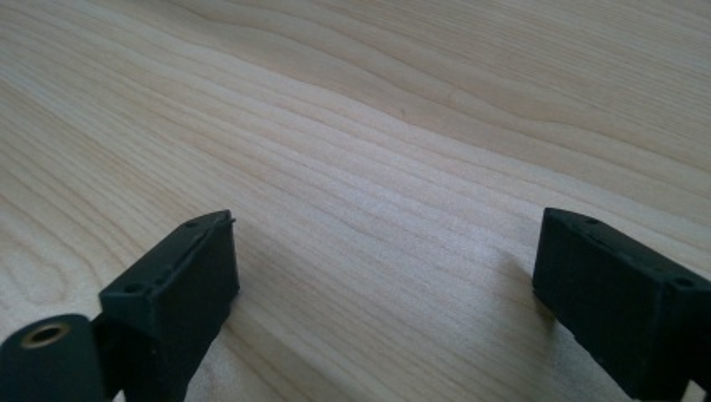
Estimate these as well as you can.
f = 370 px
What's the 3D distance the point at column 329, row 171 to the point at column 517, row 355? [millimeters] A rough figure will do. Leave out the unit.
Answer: 78
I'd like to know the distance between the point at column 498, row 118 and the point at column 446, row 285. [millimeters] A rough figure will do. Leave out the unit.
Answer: 67
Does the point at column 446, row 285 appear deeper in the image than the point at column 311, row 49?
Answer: No
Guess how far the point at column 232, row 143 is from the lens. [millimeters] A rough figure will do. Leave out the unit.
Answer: 128
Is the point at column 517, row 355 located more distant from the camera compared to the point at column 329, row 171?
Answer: No
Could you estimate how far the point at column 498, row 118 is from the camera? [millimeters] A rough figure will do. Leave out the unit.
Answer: 134
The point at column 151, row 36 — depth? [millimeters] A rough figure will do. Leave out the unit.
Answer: 153
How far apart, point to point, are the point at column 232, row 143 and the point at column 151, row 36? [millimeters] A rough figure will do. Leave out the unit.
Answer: 70
